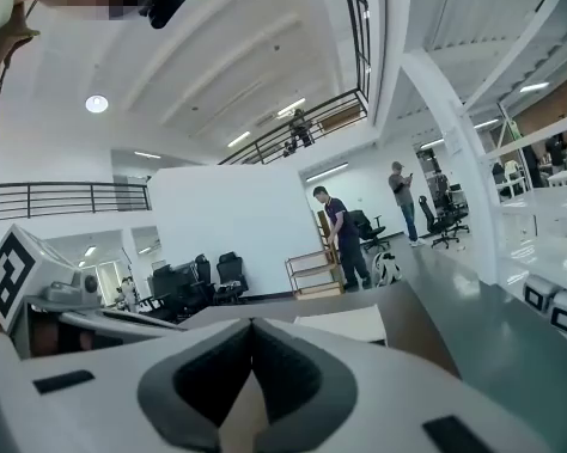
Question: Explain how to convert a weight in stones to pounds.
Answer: Multiply the number of stones by 14 to get pounds.

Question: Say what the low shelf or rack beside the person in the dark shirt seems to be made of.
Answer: Wood, by the look of it.

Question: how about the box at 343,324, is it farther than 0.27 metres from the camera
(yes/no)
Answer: yes

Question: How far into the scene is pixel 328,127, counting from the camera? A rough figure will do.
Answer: ~4.5 metres

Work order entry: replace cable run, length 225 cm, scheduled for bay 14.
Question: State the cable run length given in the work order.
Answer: 225 cm

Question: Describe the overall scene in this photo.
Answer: A gripper is in the foreground of a bright, high-ceilinged indoor workspace with white walls and an upper level behind railings. Two people stand beyond the table, one of them wearing a cap, and several dark office chairs are scattered around the room.

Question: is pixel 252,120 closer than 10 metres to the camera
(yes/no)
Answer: yes

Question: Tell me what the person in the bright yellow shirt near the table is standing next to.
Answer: The shirt is dark, not yellow; they're next to a light brown rack.

